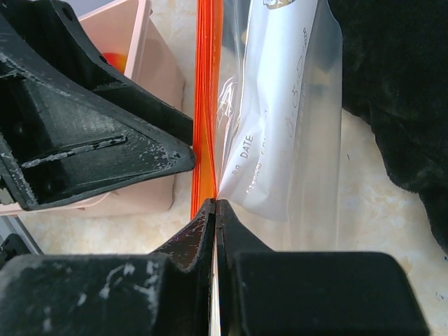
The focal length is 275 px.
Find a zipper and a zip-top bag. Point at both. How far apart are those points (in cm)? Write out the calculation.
Zipper: pixel (206, 105), depth ≈ 13.8 cm
Zip-top bag: pixel (280, 119), depth ≈ 14.2 cm
Gap across the image ≈ 3.8 cm
Depth gap = 14.2 - 13.8 = 0.4 cm
Total distance = √(gap across the image² + depth gap²) = √(3.8² + 0.4²) = 3.8 cm
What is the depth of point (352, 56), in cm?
24.5
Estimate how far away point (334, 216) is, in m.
0.299
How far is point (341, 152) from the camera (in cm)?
32.2
